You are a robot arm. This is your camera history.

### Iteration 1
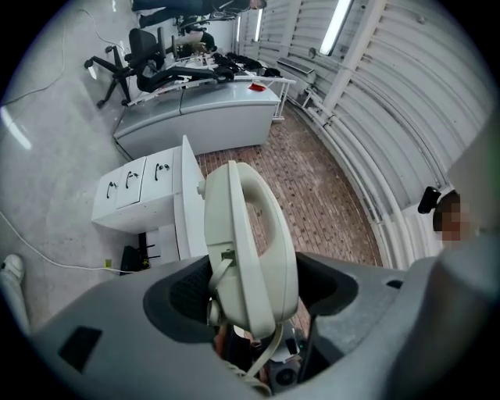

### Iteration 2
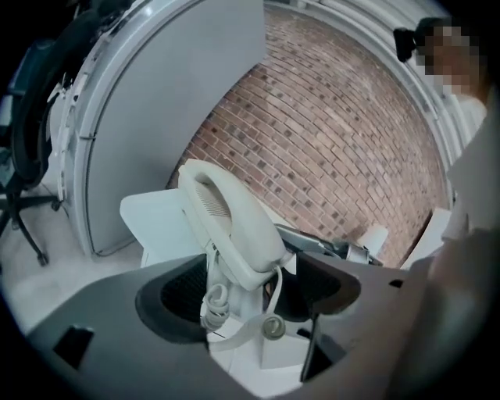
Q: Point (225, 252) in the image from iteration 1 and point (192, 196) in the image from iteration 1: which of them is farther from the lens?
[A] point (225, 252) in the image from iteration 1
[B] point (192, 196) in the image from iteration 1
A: [B]
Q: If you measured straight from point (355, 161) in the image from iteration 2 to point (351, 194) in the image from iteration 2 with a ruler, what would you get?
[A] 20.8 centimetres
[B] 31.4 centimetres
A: [A]
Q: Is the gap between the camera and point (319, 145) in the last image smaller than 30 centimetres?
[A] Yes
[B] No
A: [B]
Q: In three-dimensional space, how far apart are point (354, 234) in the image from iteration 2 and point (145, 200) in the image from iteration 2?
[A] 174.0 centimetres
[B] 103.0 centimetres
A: [B]
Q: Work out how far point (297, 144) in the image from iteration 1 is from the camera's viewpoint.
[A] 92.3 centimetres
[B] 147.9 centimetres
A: [B]
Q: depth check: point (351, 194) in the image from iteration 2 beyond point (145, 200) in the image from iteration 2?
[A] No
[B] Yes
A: [B]
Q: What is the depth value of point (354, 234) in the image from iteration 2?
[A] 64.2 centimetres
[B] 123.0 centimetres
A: [A]
